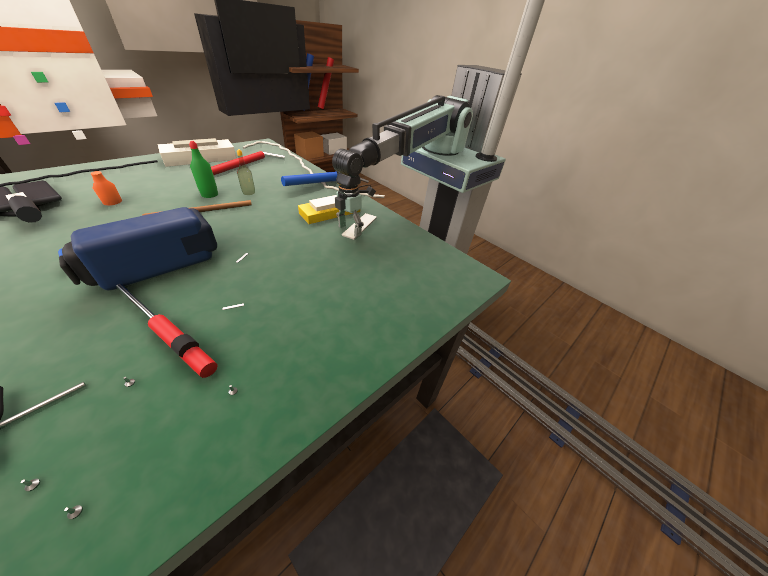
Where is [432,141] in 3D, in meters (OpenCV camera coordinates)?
(0.182, -0.551, 1.083)

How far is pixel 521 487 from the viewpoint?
117.5 centimetres

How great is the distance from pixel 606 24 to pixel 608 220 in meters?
1.047

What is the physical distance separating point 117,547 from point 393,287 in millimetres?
689

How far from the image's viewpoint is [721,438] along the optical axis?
1.406 meters

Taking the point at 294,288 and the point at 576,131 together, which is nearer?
the point at 294,288

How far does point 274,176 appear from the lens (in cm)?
132.0

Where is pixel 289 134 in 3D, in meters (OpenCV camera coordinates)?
(-0.881, -1.432, 2.686)

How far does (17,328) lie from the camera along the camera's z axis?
0.627m

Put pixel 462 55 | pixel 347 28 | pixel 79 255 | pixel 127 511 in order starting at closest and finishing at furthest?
pixel 127 511, pixel 79 255, pixel 462 55, pixel 347 28

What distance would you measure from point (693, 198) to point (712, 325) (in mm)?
769

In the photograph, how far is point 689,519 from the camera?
44.54 inches

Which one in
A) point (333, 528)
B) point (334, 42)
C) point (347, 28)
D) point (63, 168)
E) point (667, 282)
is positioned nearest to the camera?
point (333, 528)

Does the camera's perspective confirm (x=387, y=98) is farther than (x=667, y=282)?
Yes

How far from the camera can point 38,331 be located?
62.6 centimetres

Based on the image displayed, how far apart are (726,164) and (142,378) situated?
2448mm

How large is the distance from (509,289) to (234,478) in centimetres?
202.4

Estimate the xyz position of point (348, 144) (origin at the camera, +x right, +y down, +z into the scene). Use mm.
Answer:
(-420, -1698, 3408)

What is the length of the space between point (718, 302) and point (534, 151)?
1390mm

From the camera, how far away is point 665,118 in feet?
4.914

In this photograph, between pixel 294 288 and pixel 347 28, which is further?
pixel 347 28

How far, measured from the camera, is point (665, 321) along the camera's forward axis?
1.855m

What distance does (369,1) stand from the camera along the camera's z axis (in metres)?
2.453
